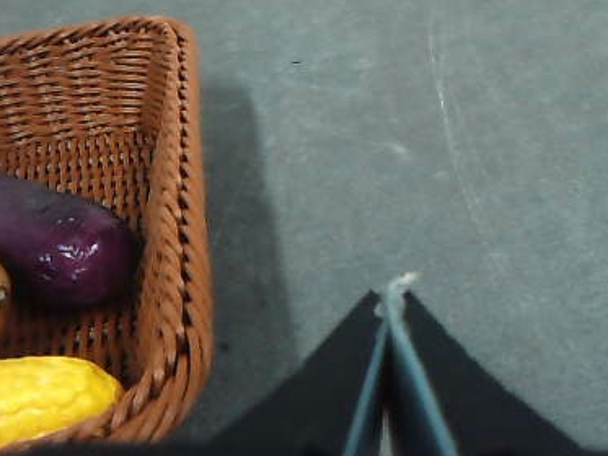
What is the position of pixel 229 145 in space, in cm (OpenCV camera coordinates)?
(-4.1, -4.6, 41.4)

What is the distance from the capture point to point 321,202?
362 millimetres

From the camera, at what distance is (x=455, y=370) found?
0.097m

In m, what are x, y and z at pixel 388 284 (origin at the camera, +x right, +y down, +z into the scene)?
(0.036, 0.024, 0.311)

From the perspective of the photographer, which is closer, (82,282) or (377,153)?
(82,282)

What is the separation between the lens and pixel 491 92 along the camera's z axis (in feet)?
1.393

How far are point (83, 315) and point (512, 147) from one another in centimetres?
22.1

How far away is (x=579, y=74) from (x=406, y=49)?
0.117m

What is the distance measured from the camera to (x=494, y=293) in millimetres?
297

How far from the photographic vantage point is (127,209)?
0.369 metres

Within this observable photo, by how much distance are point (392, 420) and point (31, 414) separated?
0.144m

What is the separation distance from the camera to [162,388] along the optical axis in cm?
19.9

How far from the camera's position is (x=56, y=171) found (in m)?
0.405

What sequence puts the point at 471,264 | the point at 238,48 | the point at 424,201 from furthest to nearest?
the point at 238,48 > the point at 424,201 > the point at 471,264

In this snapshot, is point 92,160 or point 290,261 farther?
point 92,160

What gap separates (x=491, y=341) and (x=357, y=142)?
15.8 centimetres

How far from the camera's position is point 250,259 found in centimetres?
33.6

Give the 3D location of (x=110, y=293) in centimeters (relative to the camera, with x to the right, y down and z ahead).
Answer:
(-7.1, 2.4, 28.8)

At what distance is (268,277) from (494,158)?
0.444ft

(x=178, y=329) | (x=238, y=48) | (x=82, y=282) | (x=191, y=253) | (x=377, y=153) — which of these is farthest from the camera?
(x=238, y=48)

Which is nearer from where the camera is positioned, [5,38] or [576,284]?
[576,284]

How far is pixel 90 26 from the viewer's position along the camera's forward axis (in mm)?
400

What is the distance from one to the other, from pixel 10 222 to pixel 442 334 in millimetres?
224
